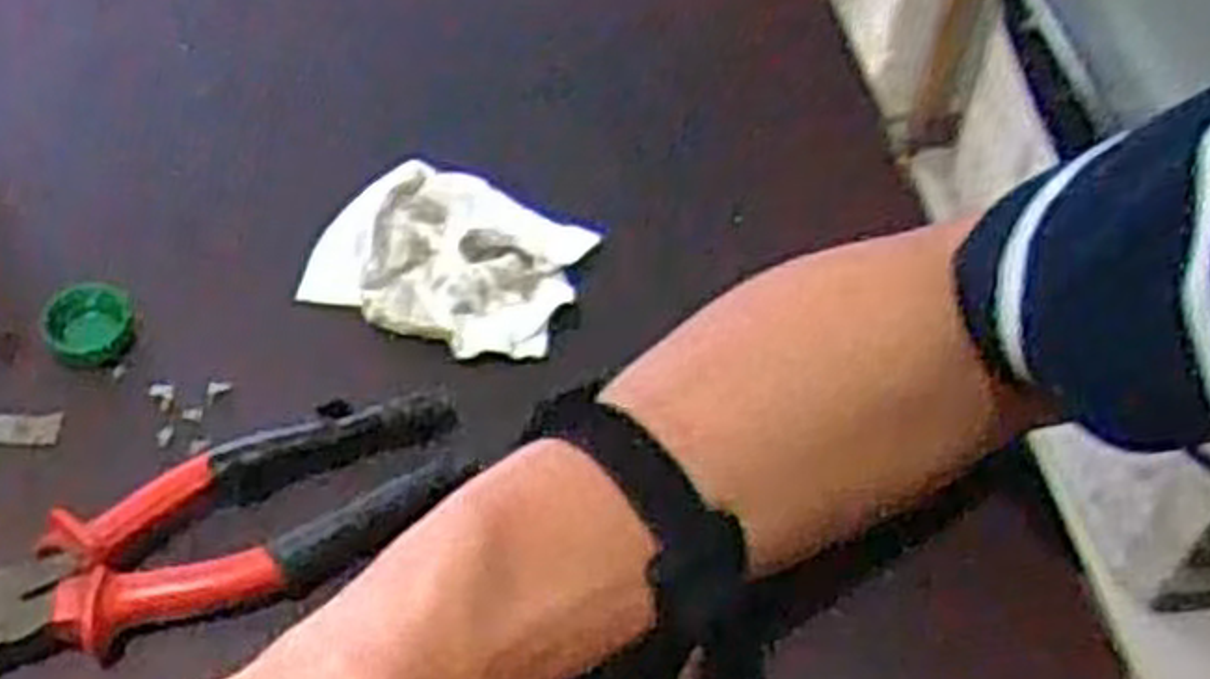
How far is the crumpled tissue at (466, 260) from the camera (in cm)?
55.1
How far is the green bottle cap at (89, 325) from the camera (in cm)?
53.6
